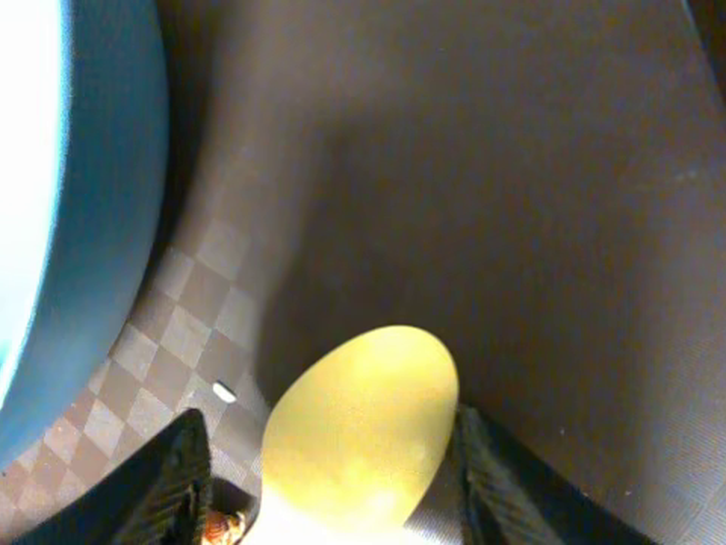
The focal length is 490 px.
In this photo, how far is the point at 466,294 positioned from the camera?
10.0 cm

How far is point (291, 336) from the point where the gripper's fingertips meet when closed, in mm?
28

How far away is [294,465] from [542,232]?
0.222 feet

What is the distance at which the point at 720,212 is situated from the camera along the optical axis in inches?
3.40

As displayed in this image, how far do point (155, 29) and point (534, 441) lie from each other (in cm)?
11.3

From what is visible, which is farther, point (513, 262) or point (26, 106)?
point (26, 106)

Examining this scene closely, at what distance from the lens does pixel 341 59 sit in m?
0.11

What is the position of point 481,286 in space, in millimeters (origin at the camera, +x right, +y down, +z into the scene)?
(23, 3, 99)

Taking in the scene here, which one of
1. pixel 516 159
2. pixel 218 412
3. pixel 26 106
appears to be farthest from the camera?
pixel 26 106

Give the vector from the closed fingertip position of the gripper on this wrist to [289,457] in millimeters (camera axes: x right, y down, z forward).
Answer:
(-7, 4, 7)

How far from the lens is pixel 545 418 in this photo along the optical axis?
0.314 ft

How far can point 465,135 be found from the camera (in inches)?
3.91

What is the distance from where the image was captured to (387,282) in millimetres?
105

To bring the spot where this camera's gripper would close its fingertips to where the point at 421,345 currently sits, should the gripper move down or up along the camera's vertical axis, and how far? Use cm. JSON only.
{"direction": "up", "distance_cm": 2.0}

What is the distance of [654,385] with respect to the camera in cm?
9.0

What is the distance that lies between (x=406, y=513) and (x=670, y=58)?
95 millimetres

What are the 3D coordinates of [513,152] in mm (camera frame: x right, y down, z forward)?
(29, -23, 97)

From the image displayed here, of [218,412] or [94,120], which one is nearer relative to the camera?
[94,120]

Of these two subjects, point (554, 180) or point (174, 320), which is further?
point (174, 320)

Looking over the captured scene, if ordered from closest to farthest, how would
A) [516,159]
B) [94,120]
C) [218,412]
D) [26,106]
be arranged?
[94,120], [516,159], [218,412], [26,106]

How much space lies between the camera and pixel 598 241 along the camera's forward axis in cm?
9.2

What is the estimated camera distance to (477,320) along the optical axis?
0.325 ft

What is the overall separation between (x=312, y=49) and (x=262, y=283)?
2.15 inches

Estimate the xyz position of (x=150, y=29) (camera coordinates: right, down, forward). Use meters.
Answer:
(-0.043, -0.049, 0.095)

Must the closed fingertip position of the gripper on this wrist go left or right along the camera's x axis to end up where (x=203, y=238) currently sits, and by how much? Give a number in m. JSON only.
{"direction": "left", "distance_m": 0.032}

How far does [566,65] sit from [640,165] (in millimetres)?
23
